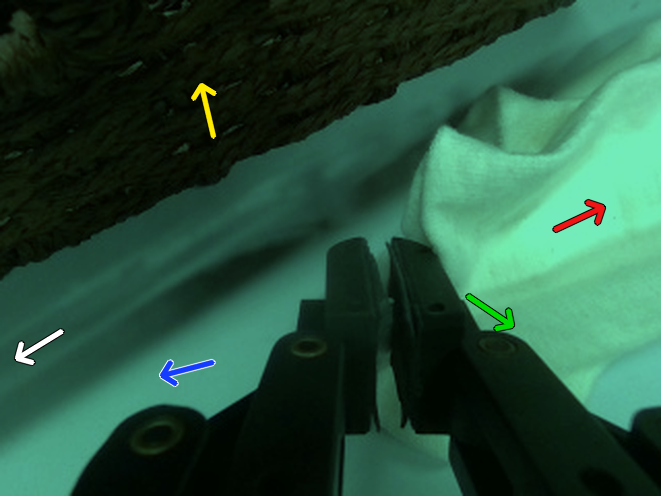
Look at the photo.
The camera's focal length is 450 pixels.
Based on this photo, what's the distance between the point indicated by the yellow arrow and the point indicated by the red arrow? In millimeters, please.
93 millimetres

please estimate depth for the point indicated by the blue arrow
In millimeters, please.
109 millimetres

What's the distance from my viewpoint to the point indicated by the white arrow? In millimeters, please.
106 millimetres

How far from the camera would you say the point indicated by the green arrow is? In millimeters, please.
96 millimetres

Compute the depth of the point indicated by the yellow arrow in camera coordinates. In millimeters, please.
91 millimetres

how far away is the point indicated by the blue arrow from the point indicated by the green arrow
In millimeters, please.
82 millimetres

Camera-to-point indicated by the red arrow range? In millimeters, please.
102 millimetres

